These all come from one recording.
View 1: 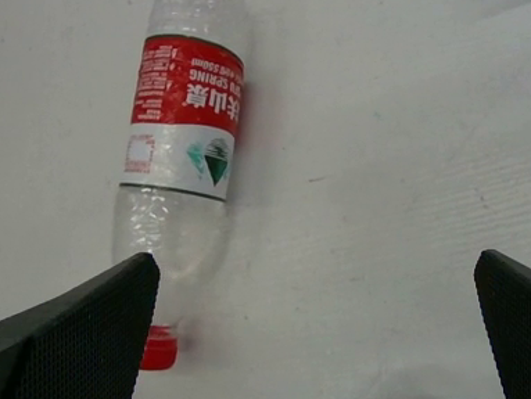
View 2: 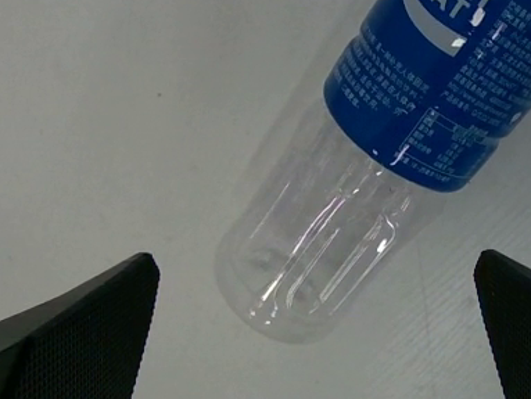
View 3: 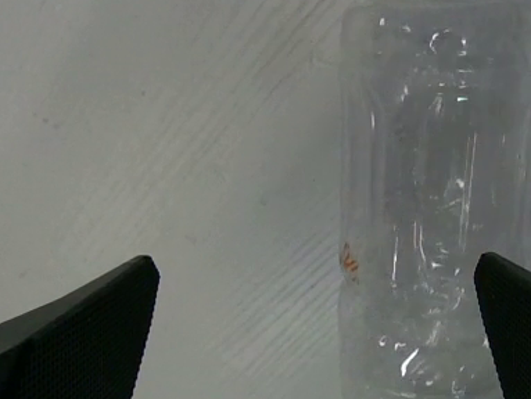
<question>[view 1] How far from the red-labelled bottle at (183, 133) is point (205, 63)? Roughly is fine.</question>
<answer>About 42 millimeters apart.</answer>
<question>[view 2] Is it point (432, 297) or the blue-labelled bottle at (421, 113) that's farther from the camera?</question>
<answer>My answer is point (432, 297).</answer>
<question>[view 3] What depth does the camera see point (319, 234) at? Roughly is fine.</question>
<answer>That's 226 millimeters.</answer>
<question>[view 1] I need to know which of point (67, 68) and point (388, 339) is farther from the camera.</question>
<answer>point (67, 68)</answer>
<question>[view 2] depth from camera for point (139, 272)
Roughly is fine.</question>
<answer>Maybe 140 millimeters.</answer>
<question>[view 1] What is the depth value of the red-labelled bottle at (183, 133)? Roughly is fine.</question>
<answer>I'd estimate 304 millimeters.</answer>
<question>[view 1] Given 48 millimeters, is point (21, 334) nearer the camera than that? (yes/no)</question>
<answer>No.</answer>
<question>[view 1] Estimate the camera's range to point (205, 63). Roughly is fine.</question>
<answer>I'd say 310 millimeters.</answer>
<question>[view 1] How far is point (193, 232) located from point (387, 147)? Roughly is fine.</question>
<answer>Roughly 120 millimeters in a straight line.</answer>
